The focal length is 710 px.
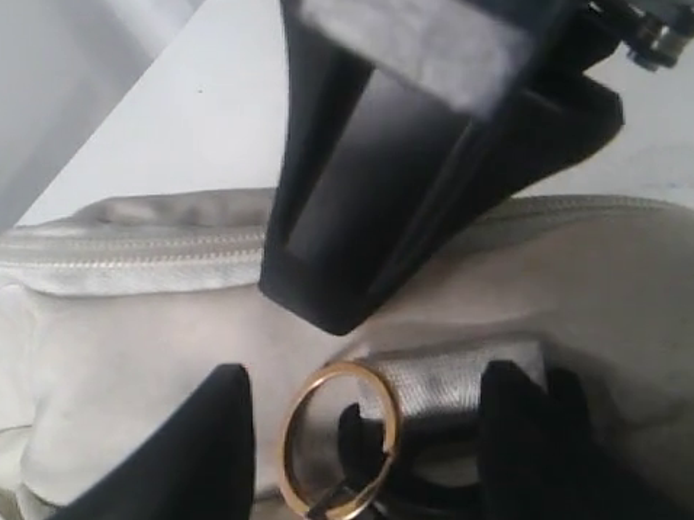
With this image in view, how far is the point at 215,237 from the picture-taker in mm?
155

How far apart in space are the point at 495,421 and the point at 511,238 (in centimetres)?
4.3

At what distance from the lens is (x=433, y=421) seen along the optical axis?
12.7 centimetres

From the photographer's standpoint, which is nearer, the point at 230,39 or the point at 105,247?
the point at 105,247

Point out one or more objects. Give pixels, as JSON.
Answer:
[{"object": "gold ring", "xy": [337, 440]}]

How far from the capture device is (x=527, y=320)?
13.2cm

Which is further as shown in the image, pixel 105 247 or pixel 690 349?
pixel 105 247

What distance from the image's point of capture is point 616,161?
0.32 metres

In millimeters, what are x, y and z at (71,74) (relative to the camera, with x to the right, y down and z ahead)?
(-222, -150, 577)

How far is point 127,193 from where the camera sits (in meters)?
0.47

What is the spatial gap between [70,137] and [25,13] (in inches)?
3.85

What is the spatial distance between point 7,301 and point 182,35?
0.44 meters

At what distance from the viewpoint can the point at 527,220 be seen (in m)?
0.14

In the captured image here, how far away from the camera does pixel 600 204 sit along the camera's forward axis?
141mm

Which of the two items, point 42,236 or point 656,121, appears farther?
point 656,121

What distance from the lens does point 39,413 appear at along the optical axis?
16.6cm

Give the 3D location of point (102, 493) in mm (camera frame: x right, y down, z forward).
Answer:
(-27, 26, 81)

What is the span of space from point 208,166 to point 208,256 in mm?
300
